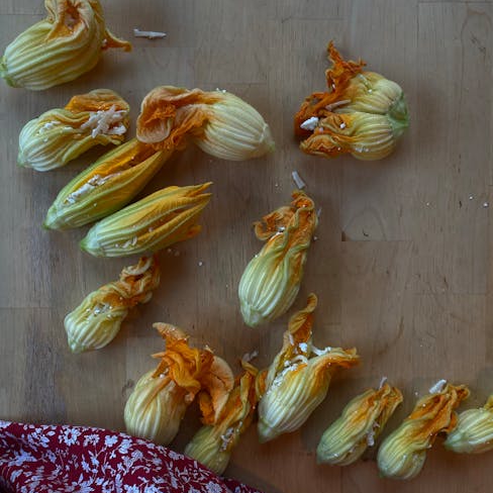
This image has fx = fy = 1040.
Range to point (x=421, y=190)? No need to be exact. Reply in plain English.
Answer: It's 688 mm away.
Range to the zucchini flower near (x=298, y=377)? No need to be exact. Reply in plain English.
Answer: It's 666 mm away.
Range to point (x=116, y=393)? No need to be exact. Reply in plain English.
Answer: It's 692 mm away.
